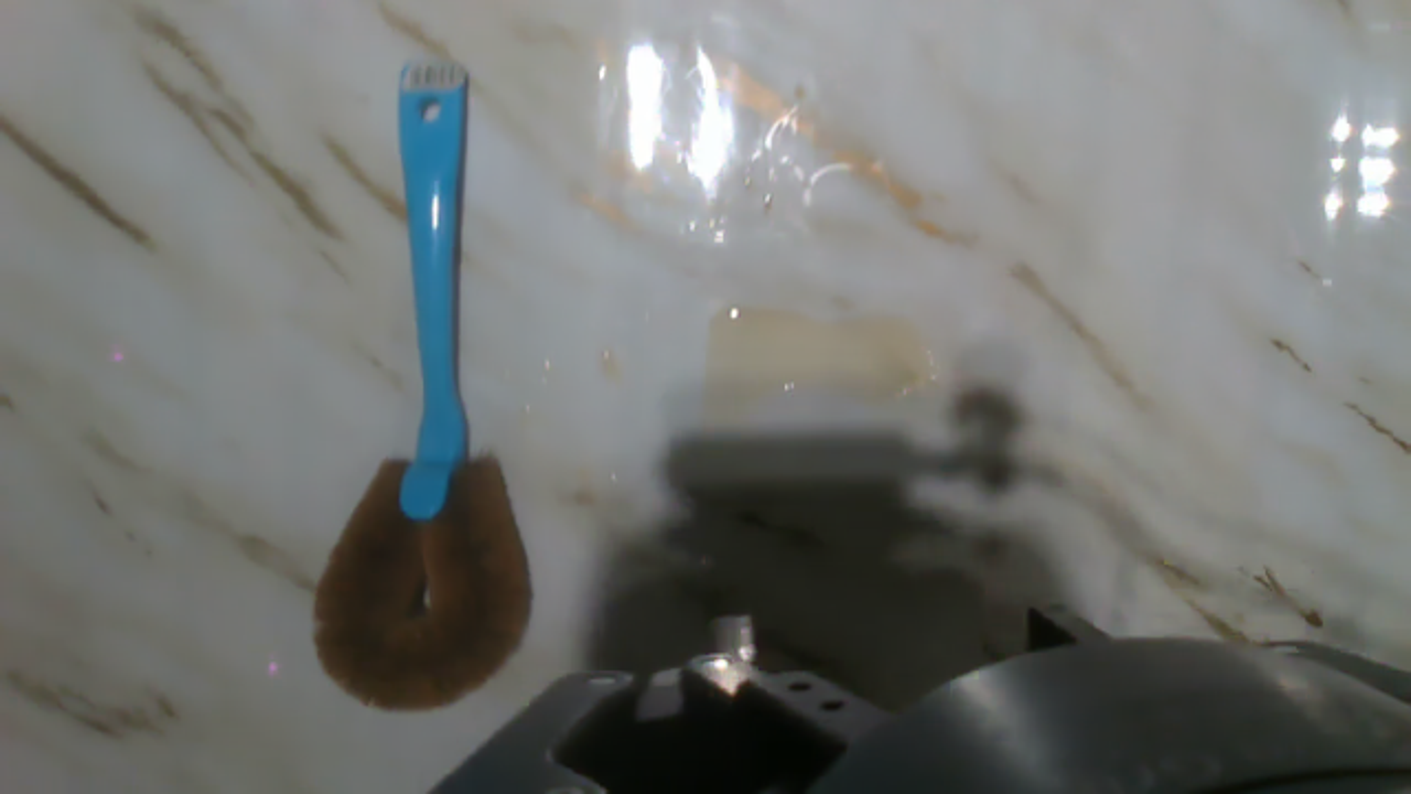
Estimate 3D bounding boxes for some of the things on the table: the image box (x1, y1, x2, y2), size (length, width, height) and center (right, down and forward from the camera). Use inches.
blue handled brown brush: [315, 62, 531, 710]; [9.8, 3.1, 1.6]; [-4.0, -0.1, 15.8] in

